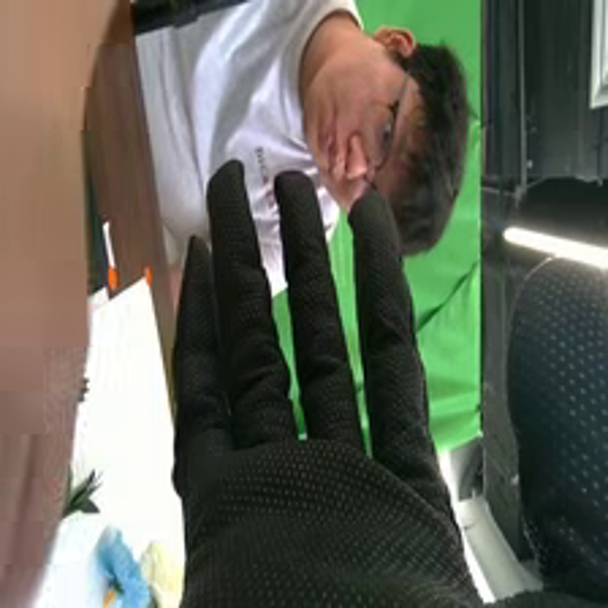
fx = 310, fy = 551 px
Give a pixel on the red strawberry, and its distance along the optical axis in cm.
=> Not visible
Let me know the depth of pixel x=441, y=294.
=> 156 centimeters
What distance separates the blue flower from the camera?
=> 24 centimeters
Which one is more in the foreground, pixel x=123, y=278 or pixel x=500, y=332?
=> Pixel x=123, y=278
Find the yellow flower. Give the pixel, then the depth in cm.
=> x=164, y=576, 30 centimeters
